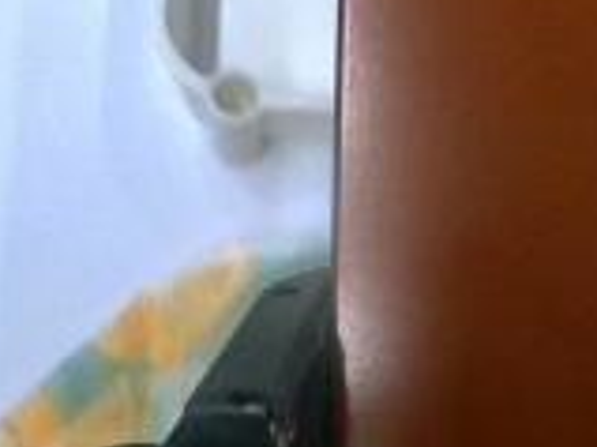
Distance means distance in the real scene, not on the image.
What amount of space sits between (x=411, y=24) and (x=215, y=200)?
19.1 centimetres

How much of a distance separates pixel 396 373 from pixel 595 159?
2.9 cm

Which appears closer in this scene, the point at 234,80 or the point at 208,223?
the point at 234,80

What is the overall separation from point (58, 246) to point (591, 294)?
0.213m

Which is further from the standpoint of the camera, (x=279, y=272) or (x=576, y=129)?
(x=279, y=272)

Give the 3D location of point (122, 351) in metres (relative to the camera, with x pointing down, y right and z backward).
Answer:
(0.037, -0.049, -0.247)

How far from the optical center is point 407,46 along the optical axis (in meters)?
0.085

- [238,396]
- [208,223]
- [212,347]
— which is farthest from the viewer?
[208,223]

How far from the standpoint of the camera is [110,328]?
0.818ft

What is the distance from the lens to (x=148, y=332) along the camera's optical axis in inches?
9.71

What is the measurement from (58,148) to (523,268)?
0.219 m

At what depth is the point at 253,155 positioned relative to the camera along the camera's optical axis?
272 millimetres

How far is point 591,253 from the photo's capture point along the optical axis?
0.255ft

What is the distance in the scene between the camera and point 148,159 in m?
0.275

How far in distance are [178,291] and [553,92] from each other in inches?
6.97

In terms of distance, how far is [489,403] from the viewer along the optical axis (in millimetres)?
77

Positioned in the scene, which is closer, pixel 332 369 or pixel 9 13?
pixel 332 369

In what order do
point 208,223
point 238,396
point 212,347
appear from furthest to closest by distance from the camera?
point 208,223, point 212,347, point 238,396

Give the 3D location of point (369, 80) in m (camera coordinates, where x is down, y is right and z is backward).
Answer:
(-0.014, 0.008, -0.085)

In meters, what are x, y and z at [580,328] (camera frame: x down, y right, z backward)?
(0.010, 0.028, -0.077)

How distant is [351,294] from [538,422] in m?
0.022

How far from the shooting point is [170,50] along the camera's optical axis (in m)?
0.244

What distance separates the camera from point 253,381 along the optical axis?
0.234 feet
